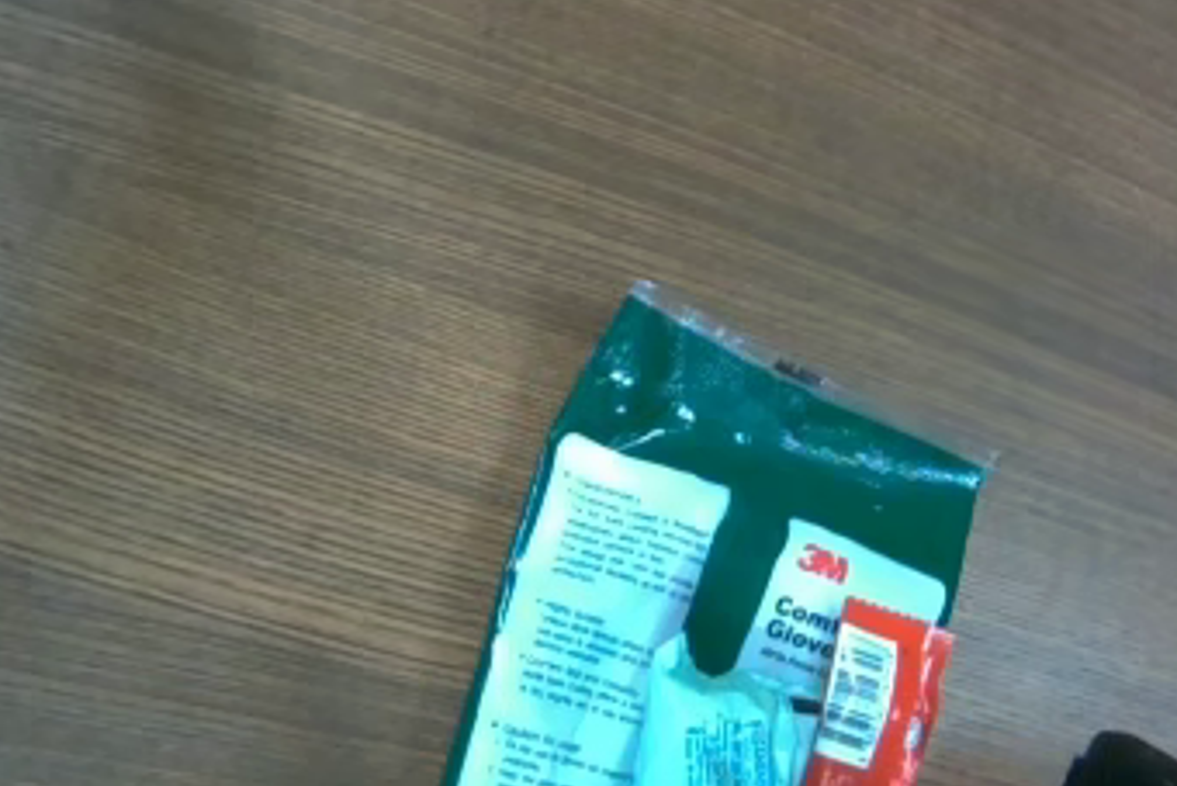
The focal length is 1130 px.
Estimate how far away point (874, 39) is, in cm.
35.2
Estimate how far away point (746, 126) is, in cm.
33.7
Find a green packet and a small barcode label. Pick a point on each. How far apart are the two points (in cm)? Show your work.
Green packet: pixel (739, 507), depth ~ 31.3 cm
Small barcode label: pixel (863, 680), depth ~ 27.9 cm
Gap across the image ~ 4.6 cm
Depth gap = 31.3 - 27.9 = 3.4 cm
Distance = sqrt(gap across the image**2 + depth gap**2) = sqrt(4.6**2 + 3.4**2) = 5.7 cm
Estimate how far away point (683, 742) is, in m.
0.277
